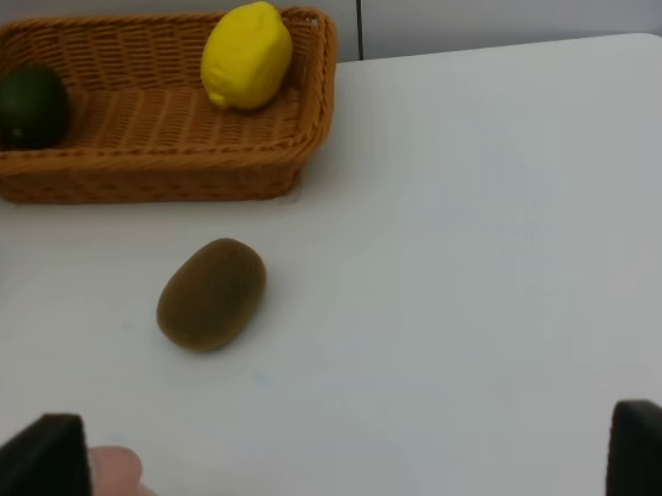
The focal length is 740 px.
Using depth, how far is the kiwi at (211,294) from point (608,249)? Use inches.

The distance is about 10.4 in.

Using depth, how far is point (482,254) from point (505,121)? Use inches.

The distance is about 5.8 in.

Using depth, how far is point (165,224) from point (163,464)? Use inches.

The distance is about 7.6 in.

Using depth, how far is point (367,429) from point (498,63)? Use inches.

The distance is about 14.7 in.

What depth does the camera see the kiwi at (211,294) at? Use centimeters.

Depth: 45.5 cm.

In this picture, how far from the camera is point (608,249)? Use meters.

It's roughly 0.498 m from the lens.

